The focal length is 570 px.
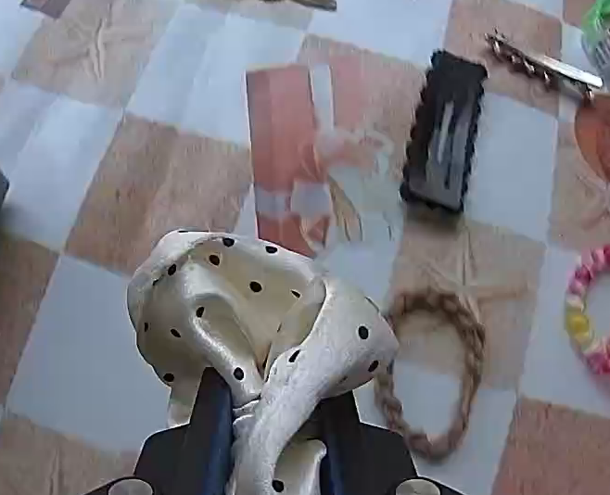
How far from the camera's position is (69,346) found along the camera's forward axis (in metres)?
0.204

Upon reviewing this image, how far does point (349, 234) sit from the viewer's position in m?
0.227

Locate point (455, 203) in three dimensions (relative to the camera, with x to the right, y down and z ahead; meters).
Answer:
(0.061, -0.018, 0.226)

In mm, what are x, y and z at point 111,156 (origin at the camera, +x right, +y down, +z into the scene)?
(-80, -38, 228)

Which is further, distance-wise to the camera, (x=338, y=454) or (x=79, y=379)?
(x=79, y=379)

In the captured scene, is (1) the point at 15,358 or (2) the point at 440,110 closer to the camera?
(1) the point at 15,358

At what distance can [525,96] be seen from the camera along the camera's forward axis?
255mm

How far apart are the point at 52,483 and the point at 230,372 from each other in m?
0.132

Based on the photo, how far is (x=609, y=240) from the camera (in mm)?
238

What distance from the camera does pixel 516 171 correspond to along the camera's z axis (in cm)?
24.3

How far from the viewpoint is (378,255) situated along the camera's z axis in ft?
0.742

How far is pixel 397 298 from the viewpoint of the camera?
8.58 inches

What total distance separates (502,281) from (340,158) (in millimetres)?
85

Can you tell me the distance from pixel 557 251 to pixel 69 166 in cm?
21.2

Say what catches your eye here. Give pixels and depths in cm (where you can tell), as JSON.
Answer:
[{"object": "silver clip", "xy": [543, 63], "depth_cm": 25.4}, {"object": "checkered tablecloth", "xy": [158, 48], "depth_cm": 24.4}, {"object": "black clip", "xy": [445, 132], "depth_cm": 23.9}, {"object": "cream polka-dot scrunchie", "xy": [260, 317], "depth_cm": 11.3}, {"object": "braided brown tie", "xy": [432, 373]}]

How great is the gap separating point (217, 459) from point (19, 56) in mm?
227

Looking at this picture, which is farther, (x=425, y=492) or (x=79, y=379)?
(x=79, y=379)

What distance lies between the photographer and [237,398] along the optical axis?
0.105 m
